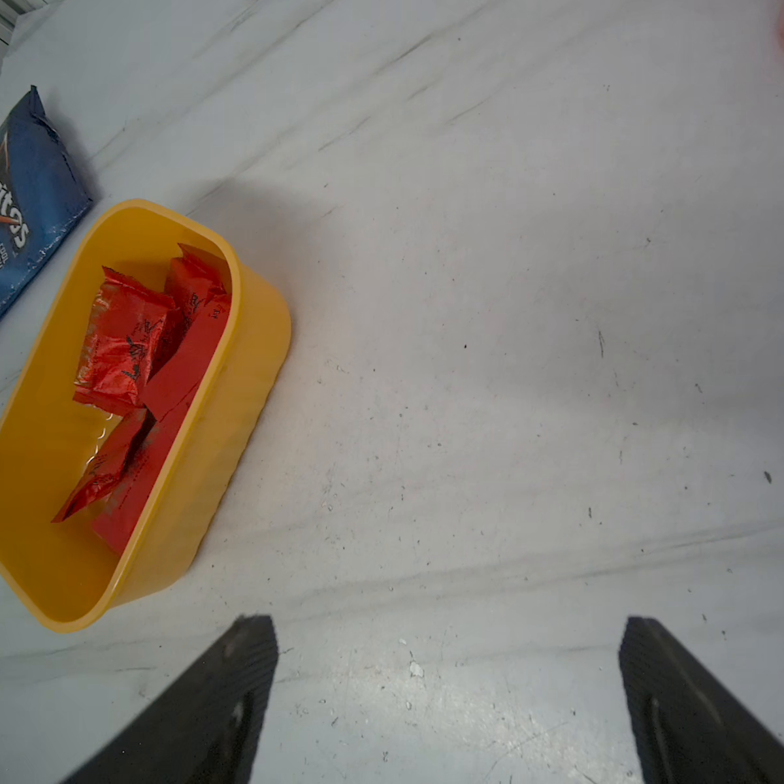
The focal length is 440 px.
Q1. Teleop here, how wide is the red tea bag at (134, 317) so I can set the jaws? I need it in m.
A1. To fit around the red tea bag at (134, 317), the fingers should spread 0.056 m.

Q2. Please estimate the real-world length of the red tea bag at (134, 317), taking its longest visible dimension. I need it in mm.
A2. The estimate for the length of the red tea bag at (134, 317) is 84 mm.

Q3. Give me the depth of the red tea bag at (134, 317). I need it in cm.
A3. The depth of the red tea bag at (134, 317) is 30.0 cm.

